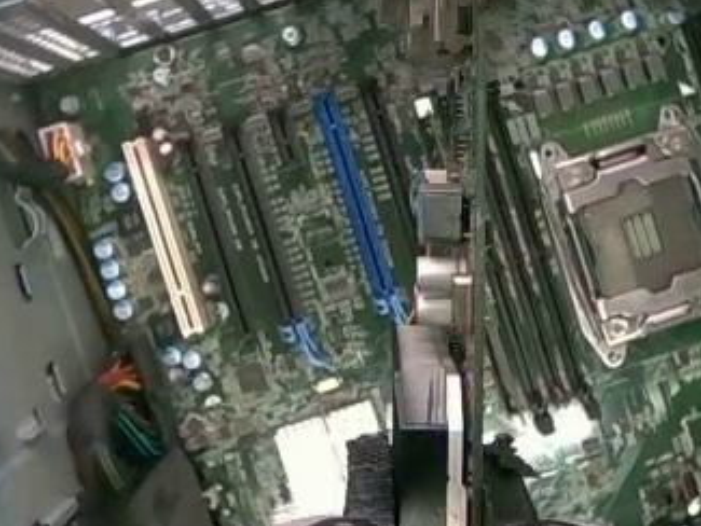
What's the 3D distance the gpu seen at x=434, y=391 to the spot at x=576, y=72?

Around 260 mm, point to point.

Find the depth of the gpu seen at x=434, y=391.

Somewhere near 139 mm.

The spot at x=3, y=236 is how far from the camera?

About 313 mm.

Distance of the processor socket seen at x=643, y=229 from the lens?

Close to 366 mm.

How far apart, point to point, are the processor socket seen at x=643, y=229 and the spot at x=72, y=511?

It's about 252 mm.

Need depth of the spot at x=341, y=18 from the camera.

364 mm.

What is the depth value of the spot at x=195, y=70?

Maybe 368 mm.

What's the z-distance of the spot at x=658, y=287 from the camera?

It's roughly 367 mm from the lens.

